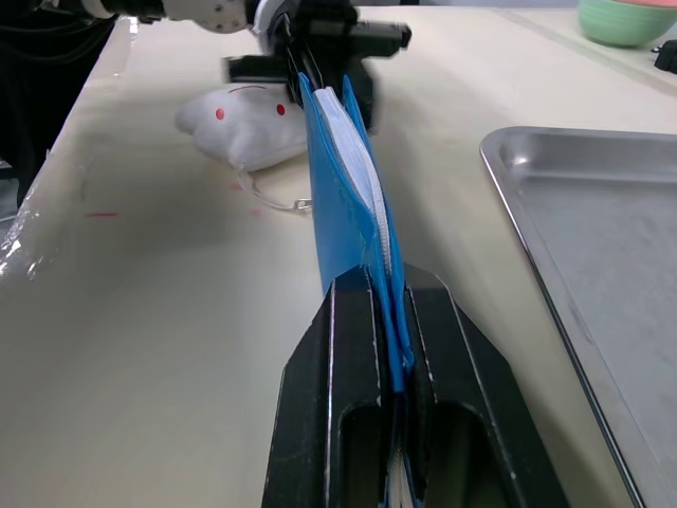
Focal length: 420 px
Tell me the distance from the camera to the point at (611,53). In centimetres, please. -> About 54.4 centimetres from the camera.
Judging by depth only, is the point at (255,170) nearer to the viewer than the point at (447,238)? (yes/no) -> no
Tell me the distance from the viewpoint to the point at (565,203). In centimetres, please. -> I'd estimate 25.3 centimetres.
